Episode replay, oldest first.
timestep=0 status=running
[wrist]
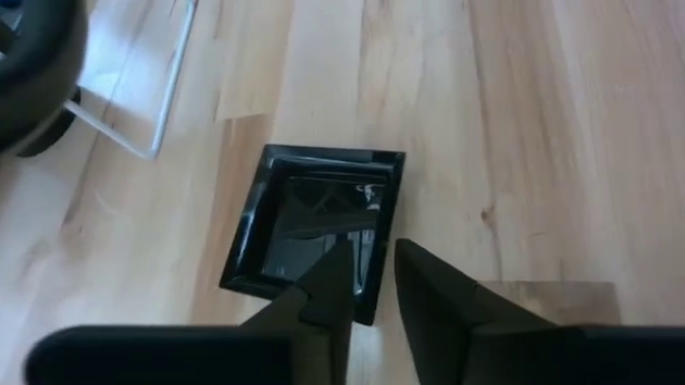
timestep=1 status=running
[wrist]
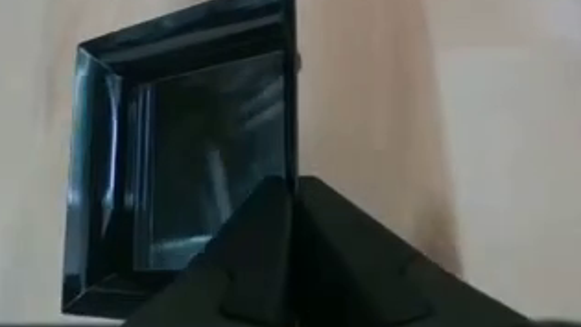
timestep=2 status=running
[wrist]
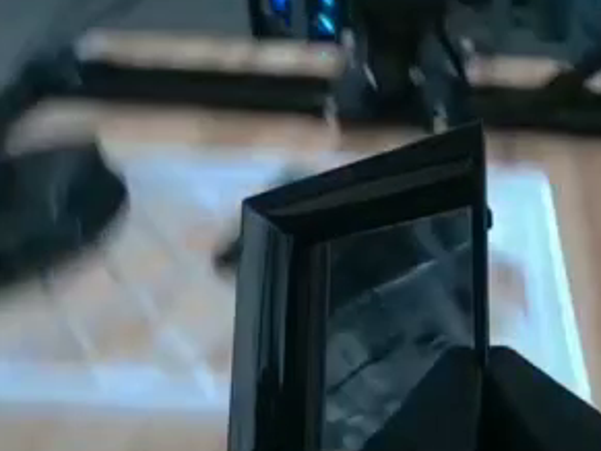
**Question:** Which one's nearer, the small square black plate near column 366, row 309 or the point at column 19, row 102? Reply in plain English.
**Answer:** The nearer one is the small square black plate near column 366, row 309.

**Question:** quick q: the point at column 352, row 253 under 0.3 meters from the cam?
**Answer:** yep

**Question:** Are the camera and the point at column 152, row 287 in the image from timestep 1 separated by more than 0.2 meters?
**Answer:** nope

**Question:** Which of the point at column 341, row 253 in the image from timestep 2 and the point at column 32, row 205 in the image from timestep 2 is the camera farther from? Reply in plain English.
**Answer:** My answer is the point at column 32, row 205 in the image from timestep 2.

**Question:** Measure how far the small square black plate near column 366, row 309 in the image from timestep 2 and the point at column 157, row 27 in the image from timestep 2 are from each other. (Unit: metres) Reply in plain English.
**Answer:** Estimated: 3.610 meters.

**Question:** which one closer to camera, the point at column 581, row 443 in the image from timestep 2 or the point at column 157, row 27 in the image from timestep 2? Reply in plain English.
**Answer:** That would be the point at column 581, row 443 in the image from timestep 2.

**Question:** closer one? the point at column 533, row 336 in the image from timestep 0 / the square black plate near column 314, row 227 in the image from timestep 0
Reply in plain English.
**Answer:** The point at column 533, row 336 in the image from timestep 0, by the look of it.

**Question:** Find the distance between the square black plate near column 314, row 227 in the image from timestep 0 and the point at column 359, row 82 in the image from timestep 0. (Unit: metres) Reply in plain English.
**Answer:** Somewhere around 0.079 meters.

